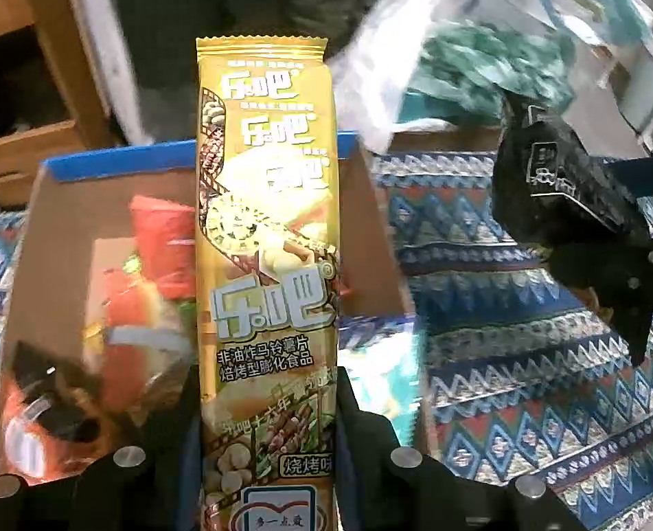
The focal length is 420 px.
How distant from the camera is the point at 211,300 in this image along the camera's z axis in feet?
0.321

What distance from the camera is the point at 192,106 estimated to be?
2.290 feet

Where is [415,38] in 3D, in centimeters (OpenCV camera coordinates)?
(12.2, -28.6, 47.4)

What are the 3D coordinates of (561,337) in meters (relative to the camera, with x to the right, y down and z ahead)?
(0.226, 0.066, 0.353)

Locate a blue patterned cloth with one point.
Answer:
[507,246]

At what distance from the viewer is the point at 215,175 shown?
0.340 feet

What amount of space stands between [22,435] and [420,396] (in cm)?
19.4

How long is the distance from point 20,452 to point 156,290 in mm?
117

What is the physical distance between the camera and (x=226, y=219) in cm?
10.2

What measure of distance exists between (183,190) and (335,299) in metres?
0.230

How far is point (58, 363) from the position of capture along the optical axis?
0.245 meters

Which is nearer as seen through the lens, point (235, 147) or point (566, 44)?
point (235, 147)

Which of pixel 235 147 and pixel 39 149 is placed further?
pixel 39 149

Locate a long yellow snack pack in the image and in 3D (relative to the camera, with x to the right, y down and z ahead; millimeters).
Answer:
(267, 301), at (-14, 9, 100)

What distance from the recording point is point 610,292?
129 mm

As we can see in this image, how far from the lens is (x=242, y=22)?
460mm

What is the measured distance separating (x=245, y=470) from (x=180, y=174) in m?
0.237

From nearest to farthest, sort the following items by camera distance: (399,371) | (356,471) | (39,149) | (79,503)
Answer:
(79,503)
(356,471)
(399,371)
(39,149)

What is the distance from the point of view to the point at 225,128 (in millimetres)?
107

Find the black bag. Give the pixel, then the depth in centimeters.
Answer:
(548, 191), 13.2 centimeters
